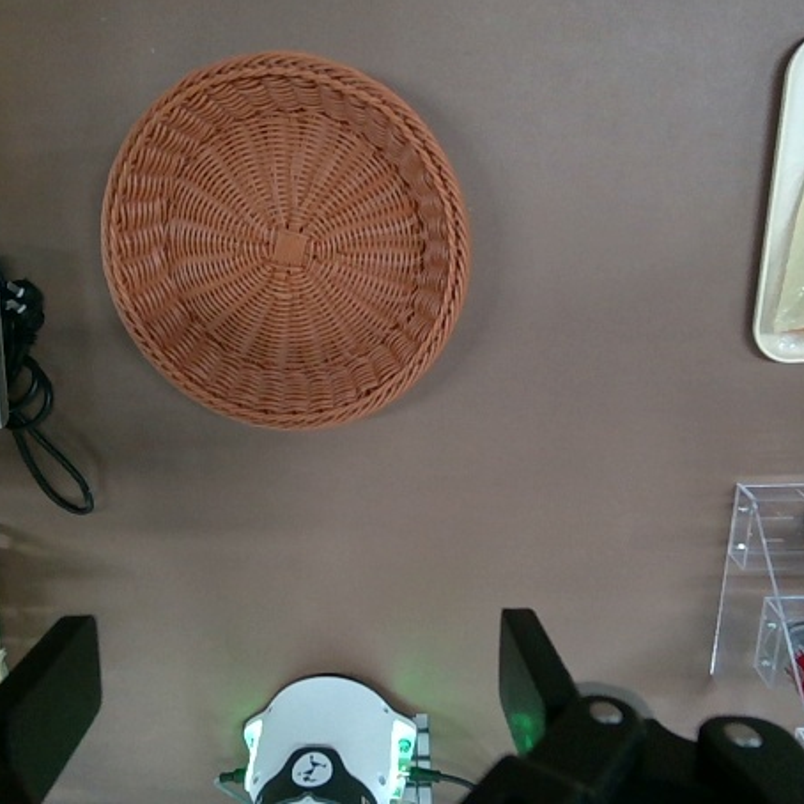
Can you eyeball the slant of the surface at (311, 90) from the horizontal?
60°
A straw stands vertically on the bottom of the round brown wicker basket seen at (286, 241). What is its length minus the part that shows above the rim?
5 cm
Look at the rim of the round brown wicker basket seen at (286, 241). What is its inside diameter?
27 cm
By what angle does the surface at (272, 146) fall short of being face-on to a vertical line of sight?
1°
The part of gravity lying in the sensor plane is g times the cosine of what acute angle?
70°
